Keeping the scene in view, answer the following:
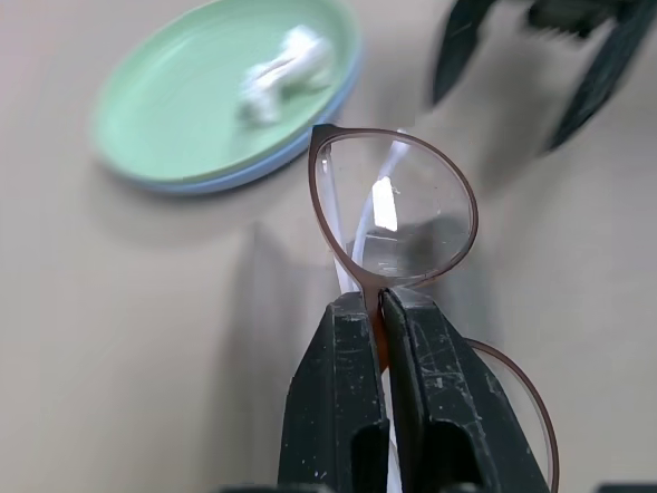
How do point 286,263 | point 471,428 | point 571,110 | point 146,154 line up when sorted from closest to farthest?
1. point 471,428
2. point 571,110
3. point 286,263
4. point 146,154

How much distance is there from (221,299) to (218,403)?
0.170ft

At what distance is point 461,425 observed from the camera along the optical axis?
0.198ft

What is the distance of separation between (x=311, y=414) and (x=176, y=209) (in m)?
0.225

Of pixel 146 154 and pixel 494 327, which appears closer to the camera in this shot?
pixel 494 327

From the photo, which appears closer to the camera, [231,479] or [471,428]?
[471,428]

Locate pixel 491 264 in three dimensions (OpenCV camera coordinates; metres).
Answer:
(0.074, 0.008, 0.200)

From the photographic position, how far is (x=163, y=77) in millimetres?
332

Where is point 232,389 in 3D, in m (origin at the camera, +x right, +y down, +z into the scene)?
(-0.044, 0.066, 0.199)

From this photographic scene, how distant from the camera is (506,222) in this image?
0.207 meters

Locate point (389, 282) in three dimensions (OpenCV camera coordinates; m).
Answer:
(0.015, 0.009, 0.108)

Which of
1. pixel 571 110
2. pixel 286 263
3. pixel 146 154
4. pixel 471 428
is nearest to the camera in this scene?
pixel 471 428

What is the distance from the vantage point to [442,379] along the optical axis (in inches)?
2.65

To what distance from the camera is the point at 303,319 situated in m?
0.209

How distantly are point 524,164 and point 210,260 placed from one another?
171 mm

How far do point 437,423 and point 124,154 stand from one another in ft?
0.901

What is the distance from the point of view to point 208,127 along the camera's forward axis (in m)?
0.296

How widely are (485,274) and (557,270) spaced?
3.0 centimetres

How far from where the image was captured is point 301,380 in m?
0.070

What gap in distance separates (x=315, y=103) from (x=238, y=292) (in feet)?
0.410

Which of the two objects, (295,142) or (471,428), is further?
(295,142)

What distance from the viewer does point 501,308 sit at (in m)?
0.189

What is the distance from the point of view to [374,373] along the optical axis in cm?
7.0
